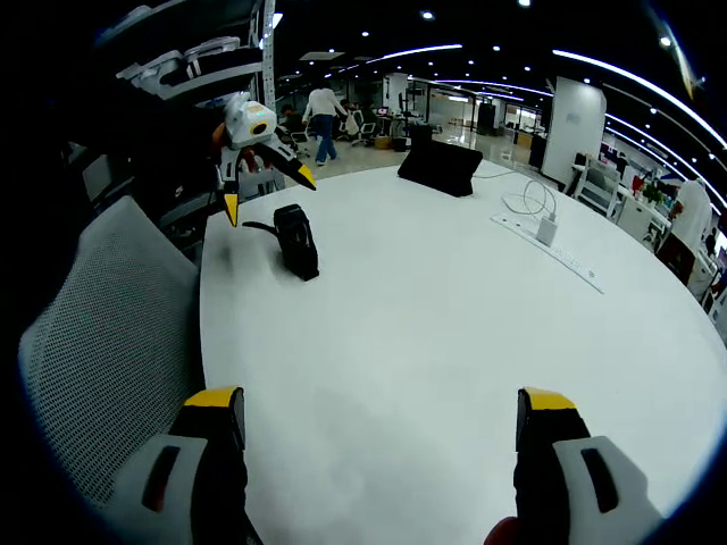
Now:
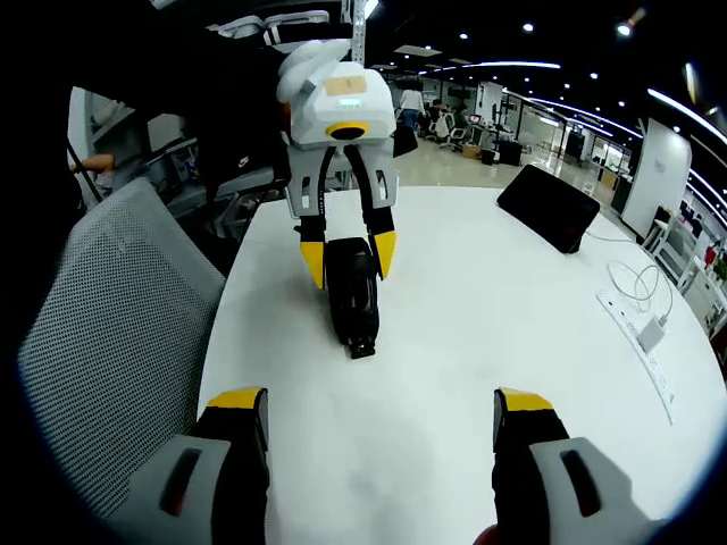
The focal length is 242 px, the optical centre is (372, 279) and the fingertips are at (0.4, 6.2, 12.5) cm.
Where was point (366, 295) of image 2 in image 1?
[305, 232]
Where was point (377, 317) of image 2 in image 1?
[315, 250]
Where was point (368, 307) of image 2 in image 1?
[307, 242]
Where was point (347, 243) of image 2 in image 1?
[286, 209]
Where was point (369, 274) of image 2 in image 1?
[304, 220]
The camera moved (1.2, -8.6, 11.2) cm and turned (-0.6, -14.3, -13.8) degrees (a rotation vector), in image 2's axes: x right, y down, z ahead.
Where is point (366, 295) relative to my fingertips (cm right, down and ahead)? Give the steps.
In image 1: (305, 232)
Lens distortion: small
With the camera's turn undone = (305, 232) rotated by (0.6, 14.3, 13.8) degrees = (379, 224)
Disparity in y = 224 - 295 = -71 px
Pixels from centre = 224 - 279 = -55 px
Depth = (focal length * move down - pixels from centre * move ahead) / disparity = (242 * (-8.6) - (-55) * 11.2) / (-71) = (-2081.2 - (-616)) / (-71) = -1465.2 / (-71) = 20.6 cm
Right of the camera = (x - centre x) * depth / focal length = (366 - 372) * 20.6 / 242 = -0.5 cm
Down from the camera = (y - centre y) * depth / focal length = (295 - 279) * 20.6 / 242 = 1.4 cm
Offset = (right, down, depth) - fingertips = (-0.5, 1.4, 20.6) - (0.4, 6.2, 12.5) = (-0.9, -4.8, 8.1) cm
Would closing now pinch that exact spot? no
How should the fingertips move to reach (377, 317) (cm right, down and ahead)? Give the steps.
In image 1: (315, 250)
Lens distortion: small
With the camera's turn undone = (315, 250) rotated by (0.6, 14.3, 13.8) degrees = (384, 243)
Disparity in y = 243 - 317 = -74 px
Pixels from centre = 243 - 279 = -36 px
Depth = (focal length * move down - pixels from centre * move ahead) / disparity = (242 * (-8.6) - (-36) * 11.2) / (-74) = (-2081.2 - (-403.2)) / (-74) = -1678 / (-74) = 22.7 cm
Right of the camera = (x - centre x) * depth / focal length = (377 - 372) * 22.7 / 242 = 0.5 cm
Down from the camera = (y - centre y) * depth / focal length = (317 - 279) * 22.7 / 242 = 3.6 cm
Offset = (right, down, depth) - fingertips = (0.5, 3.6, 22.7) - (0.4, 6.2, 12.5) = (0.1, -2.6, 10.2) cm
Would closing now pinch that exact spot? no
